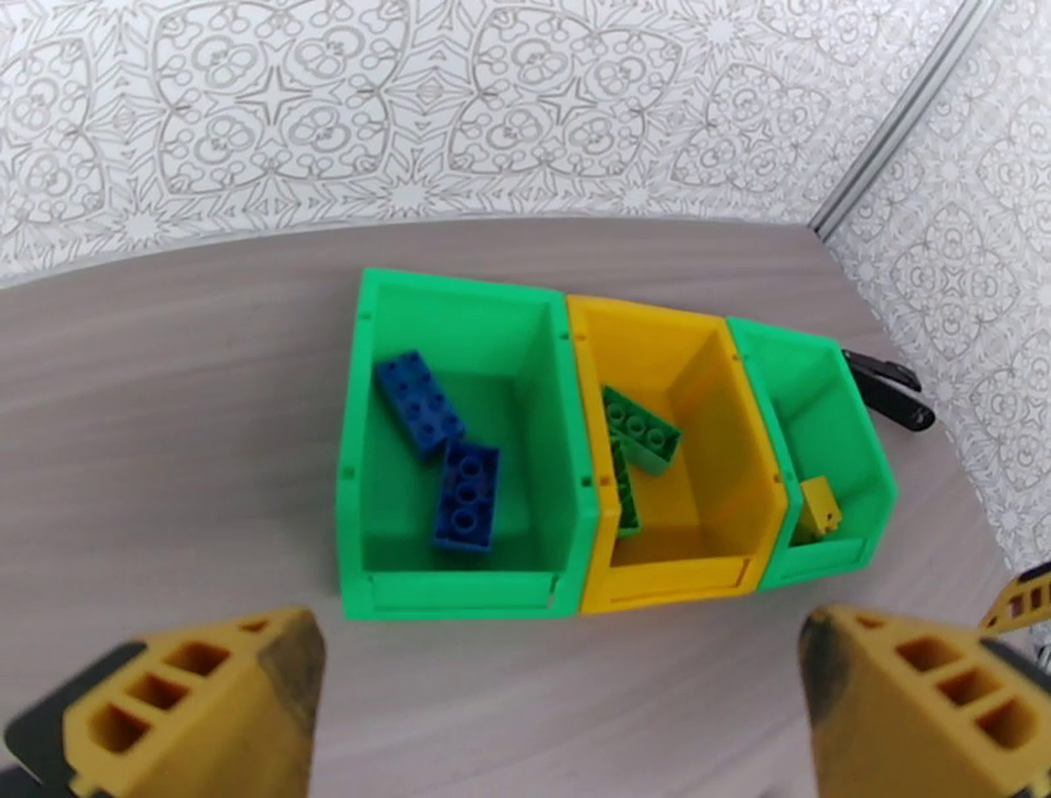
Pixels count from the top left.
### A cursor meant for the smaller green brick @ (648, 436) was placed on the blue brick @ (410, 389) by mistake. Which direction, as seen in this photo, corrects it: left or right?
right

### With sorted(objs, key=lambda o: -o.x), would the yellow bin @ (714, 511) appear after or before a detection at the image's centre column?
before

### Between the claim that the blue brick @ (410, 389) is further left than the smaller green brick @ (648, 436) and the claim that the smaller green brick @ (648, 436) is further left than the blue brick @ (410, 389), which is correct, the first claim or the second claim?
the first claim

